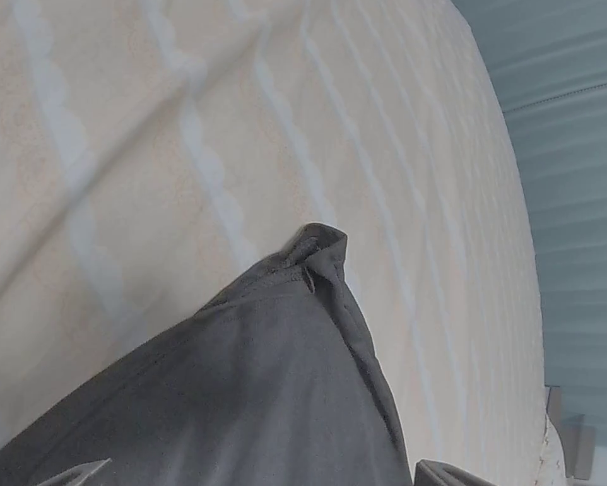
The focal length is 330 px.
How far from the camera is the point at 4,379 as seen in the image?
0.292 ft

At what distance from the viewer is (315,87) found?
261 millimetres

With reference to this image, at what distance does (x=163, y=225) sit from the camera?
154 millimetres

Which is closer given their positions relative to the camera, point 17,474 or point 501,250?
point 17,474

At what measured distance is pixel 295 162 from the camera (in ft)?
0.744

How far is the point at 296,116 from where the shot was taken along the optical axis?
23.7 cm

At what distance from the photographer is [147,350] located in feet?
0.437

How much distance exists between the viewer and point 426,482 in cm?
7.8

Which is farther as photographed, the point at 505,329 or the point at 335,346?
the point at 505,329

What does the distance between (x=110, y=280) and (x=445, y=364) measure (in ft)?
1.188

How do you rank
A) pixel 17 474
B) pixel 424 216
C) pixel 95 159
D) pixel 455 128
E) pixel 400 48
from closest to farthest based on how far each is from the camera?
pixel 17 474, pixel 95 159, pixel 424 216, pixel 400 48, pixel 455 128

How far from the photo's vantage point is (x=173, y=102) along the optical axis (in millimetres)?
166

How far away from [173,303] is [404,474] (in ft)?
0.887

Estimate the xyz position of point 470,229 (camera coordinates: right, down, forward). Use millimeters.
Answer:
(248, -26, 472)

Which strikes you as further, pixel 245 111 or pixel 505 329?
pixel 505 329

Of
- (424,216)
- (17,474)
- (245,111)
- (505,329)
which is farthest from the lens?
(505,329)

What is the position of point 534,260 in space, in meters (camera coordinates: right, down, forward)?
(0.777, 0.028, 1.002)

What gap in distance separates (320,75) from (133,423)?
11.12 inches

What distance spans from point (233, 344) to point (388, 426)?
0.169 metres

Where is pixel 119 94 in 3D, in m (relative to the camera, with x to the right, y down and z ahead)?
(-0.088, -0.078, 0.145)

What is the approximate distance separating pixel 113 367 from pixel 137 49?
164mm

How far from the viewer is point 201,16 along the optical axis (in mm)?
188

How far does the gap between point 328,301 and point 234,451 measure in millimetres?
113
